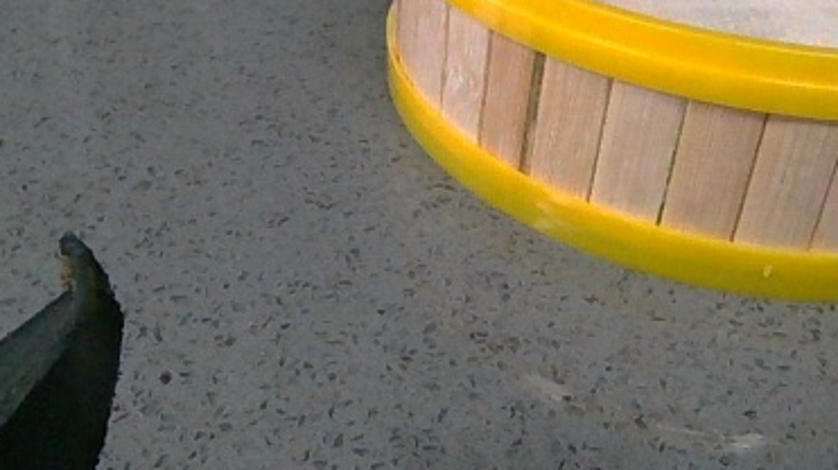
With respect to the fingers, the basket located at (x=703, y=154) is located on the right.
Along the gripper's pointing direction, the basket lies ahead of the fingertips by 10 cm.
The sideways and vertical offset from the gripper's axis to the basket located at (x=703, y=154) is 6 cm right and 4 cm down.
